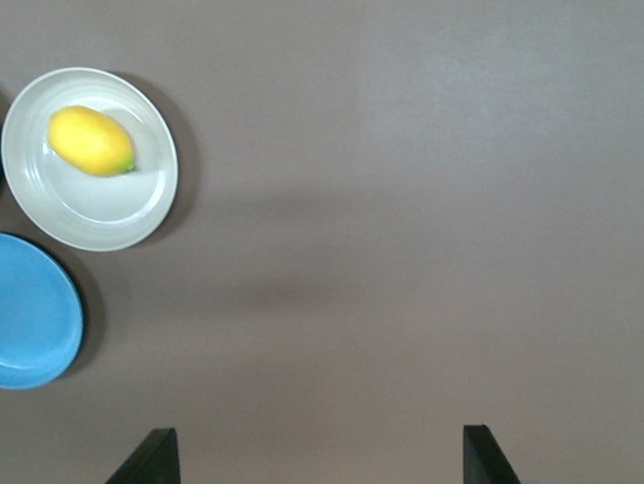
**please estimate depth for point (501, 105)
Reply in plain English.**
The camera is separated from point (501, 105) by 50.6 centimeters.

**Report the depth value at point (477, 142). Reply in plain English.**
Measured from the camera, point (477, 142) is 51.6 centimeters away.

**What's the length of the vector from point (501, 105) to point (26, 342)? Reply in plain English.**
The distance of point (501, 105) from point (26, 342) is about 62.8 centimeters.

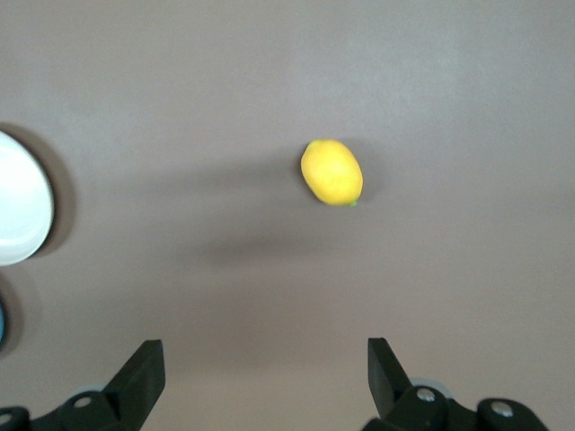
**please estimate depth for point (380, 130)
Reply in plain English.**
The camera is separated from point (380, 130) by 42.6 centimeters.

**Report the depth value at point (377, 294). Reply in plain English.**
Measured from the camera, point (377, 294) is 47.5 centimeters away.

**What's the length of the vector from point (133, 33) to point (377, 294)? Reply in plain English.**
The distance of point (133, 33) from point (377, 294) is about 46.1 centimeters.

